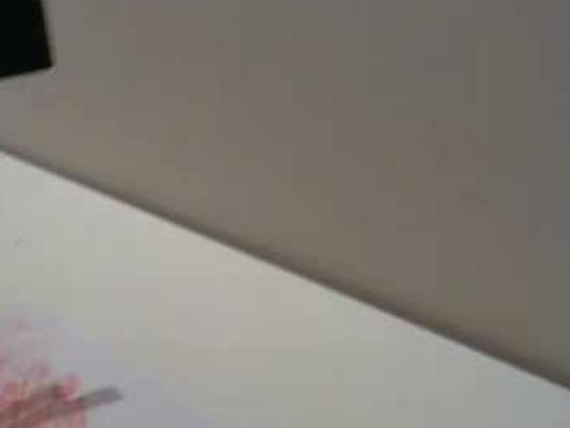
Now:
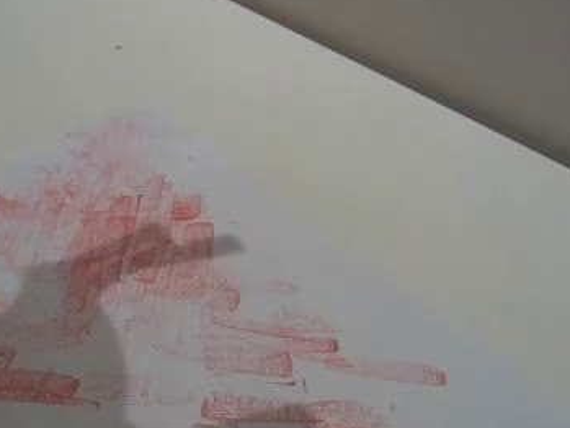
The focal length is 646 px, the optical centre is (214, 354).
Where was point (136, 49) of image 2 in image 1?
[19, 260]
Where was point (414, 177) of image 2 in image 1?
[241, 344]
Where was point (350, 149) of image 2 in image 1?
[192, 326]
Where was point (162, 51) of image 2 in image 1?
[41, 259]
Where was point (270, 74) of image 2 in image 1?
[128, 271]
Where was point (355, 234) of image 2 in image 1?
[196, 395]
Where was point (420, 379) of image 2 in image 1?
out of view
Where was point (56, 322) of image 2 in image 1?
out of view
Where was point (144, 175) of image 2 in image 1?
[28, 364]
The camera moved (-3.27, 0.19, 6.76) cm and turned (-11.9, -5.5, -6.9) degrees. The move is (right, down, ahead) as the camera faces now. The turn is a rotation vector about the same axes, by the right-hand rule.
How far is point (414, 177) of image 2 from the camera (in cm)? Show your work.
Same point in image 1: (241, 344)
Lens distortion: small
With the camera's turn undone = (241, 344) rotated by (11.9, 5.5, 6.9) degrees = (314, 214)
Parallax in x = 314 - 414 = -100 px
Pixels from centre = 314 - 214 = 100 px
Depth = (focal length * move right - pixels from centre * move ahead) / parallax = (646 * (-3.27) - 100 * 6.76) / (-100) = (-2112.42 - 676) / (-100) = -2788.42 / (-100) = 27.9 cm
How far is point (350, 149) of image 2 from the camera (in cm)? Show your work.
Same point in image 1: (192, 326)
Lens distortion: small
With the camera's turn undone = (192, 326) rotated by (11.9, 5.5, 6.9) degrees = (266, 190)
Parallax in x = 266 - 350 = -84 px
Pixels from centre = 266 - 214 = 52 px
Depth = (focal length * move right - pixels from centre * move ahead) / parallax = (646 * (-3.27) - 52 * 6.76) / (-84) = (-2112.42 - 351.52) / (-84) = -2463.94 / (-84) = 29.3 cm
